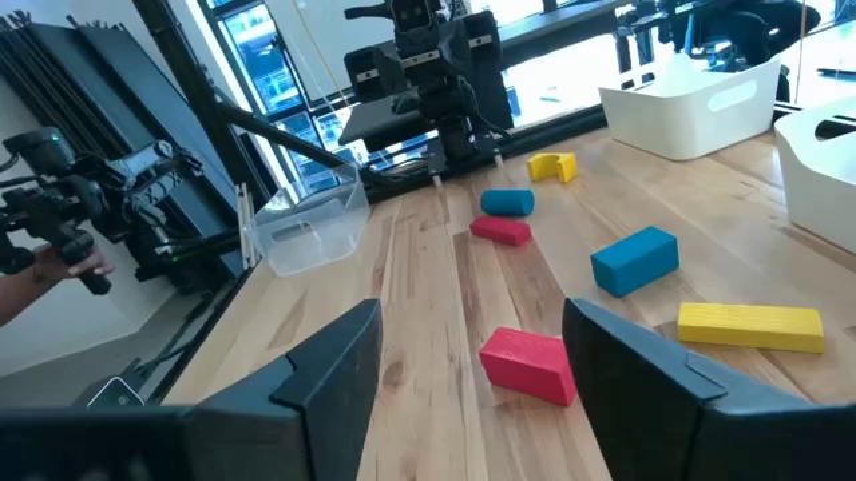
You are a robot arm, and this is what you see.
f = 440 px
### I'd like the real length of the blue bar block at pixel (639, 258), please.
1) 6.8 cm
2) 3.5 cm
1)

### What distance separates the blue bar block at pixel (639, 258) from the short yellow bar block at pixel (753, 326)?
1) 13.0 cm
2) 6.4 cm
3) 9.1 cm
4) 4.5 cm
3)

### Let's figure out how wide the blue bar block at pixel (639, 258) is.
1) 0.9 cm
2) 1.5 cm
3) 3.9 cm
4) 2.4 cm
3)

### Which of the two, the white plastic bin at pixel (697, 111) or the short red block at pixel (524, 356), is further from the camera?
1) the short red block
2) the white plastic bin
2)

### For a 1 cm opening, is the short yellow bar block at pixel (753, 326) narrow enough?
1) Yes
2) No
2)

